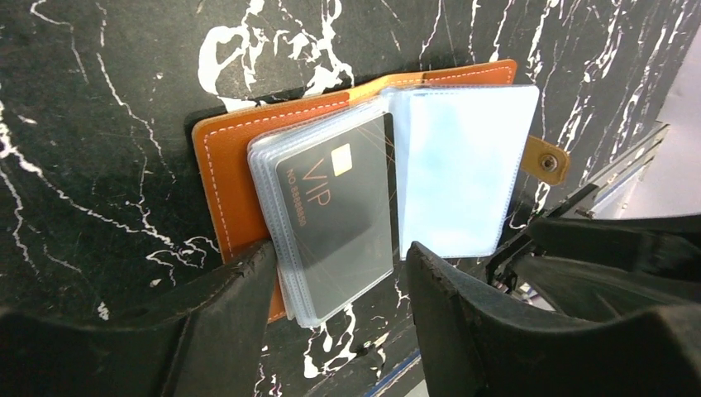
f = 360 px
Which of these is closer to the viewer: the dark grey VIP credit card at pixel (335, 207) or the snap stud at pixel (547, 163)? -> the dark grey VIP credit card
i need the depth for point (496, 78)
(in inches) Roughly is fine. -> 7 in
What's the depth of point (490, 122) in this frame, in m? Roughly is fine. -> 0.15 m
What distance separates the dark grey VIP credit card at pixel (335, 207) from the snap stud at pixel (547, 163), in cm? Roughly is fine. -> 13 cm
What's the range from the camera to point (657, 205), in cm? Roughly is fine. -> 54 cm
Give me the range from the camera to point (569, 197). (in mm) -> 384 mm
